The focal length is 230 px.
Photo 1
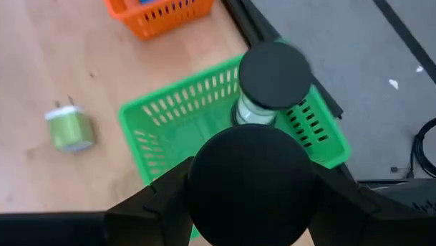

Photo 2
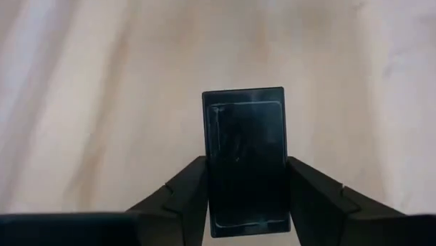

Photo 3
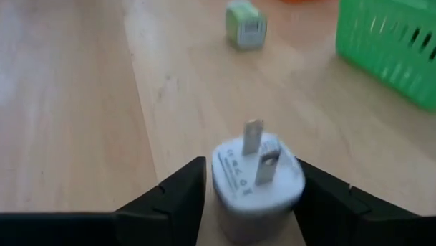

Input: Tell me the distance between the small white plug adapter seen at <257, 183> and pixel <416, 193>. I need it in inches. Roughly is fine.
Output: The distance separating the small white plug adapter seen at <257, 183> and pixel <416, 193> is roughly 4 in.
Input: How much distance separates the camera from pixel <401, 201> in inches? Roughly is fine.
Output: Pixel <401, 201> is at a depth of 4 in.
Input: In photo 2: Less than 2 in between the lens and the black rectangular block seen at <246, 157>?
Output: No
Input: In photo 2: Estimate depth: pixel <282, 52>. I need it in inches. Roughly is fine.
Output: In camera coordinates, pixel <282, 52> has a depth of 7 in.
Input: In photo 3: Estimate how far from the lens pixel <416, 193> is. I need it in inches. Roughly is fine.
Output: The camera is separated from pixel <416, 193> by 4 in.
